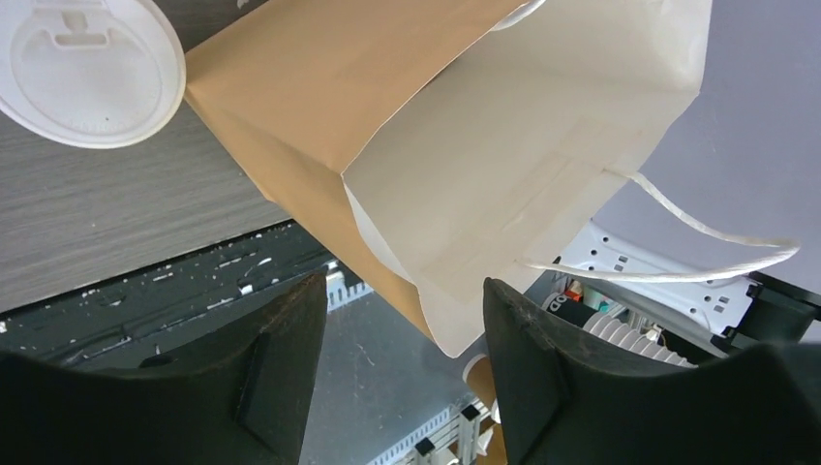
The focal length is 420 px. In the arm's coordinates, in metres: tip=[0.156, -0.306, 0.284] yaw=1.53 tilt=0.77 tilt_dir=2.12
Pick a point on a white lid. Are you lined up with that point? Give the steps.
White lid: at (92, 58)
Spot straight below the gripper: (195, 138)
Offset right in the picture ≈ -0.059 m
Offset up in the picture ≈ 0.068 m
Picture right, in the arm's axes = (cos(yaw), sin(yaw)) = (cos(1.53), sin(1.53)) = (0.041, 0.999)
Picture up, in the arm's axes = (-sin(yaw), cos(yaw)) = (-0.999, 0.041)
Move = offset right × picture right + offset up × picture up = -0.059 × (0.041, 0.999) + 0.068 × (-0.999, 0.041) = (-0.070, -0.056) m
New position = tip + move = (0.156, -0.306) + (-0.070, -0.056) = (0.086, -0.362) m
Distance to move = √((-0.070)² + (-0.056)²) = 0.090 m
Lined up (within 0.02 m)? 0.090 ≥ 0.02, so no
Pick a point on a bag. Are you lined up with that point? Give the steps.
Bag: at (440, 159)
Spot straight below the gripper: (195, 138)
Offset right in the picture ≈ 0.138 m
Offset up in the picture ≈ -0.010 m
Picture right, in the arm's axes = (cos(yaw), sin(yaw)) = (cos(1.53), sin(1.53)) = (0.041, 0.999)
Picture up, in the arm's axes = (-sin(yaw), cos(yaw)) = (-0.999, 0.041)
Move = offset right × picture right + offset up × picture up = 0.138 × (0.041, 0.999) + (-0.010) × (-0.999, 0.041) = (0.016, 0.137) m
New position = tip + move = (0.156, -0.306) + (0.016, 0.137) = (0.172, -0.169) m
Distance to move = √(0.016² + 0.137²) = 0.138 m
Lined up (within 0.02 m)? 0.138 ≥ 0.02, so no
